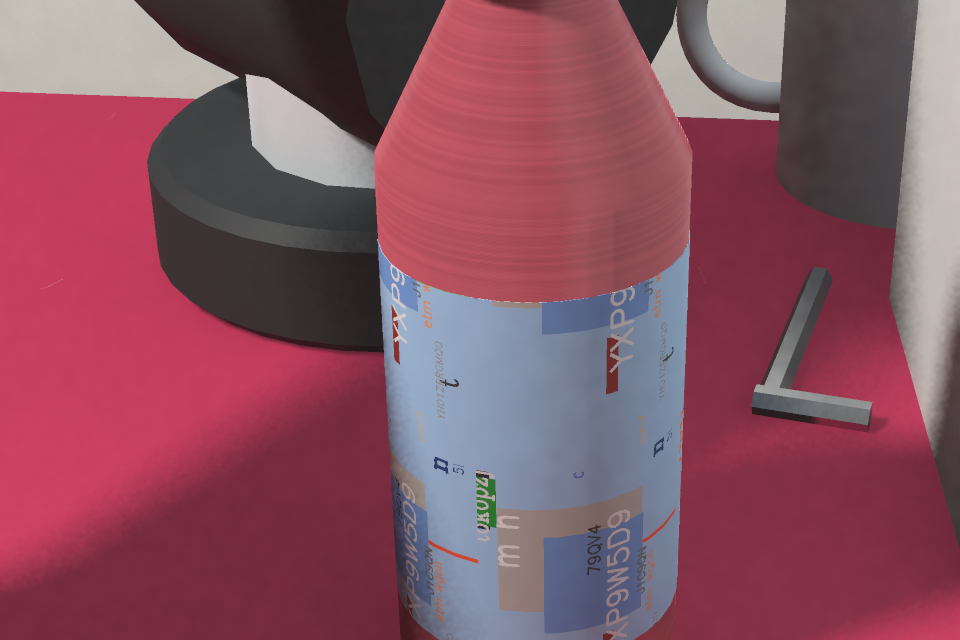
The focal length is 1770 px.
Prompt: Depth reading at the hex key seen at (788, 363)?
Response: About 440 mm.

Prompt: What depth would a depth sensor at the camera report for point (507, 494)?
Response: About 311 mm.

Prompt: Tell me how far into the scene point (655, 62) sits, measured from the camera.
Response: About 877 mm.

Prompt: Depth of point (199, 140) from the viewer?
Response: About 502 mm.

Prompt: Quick one: depth of point (570, 33)?
Response: About 284 mm.

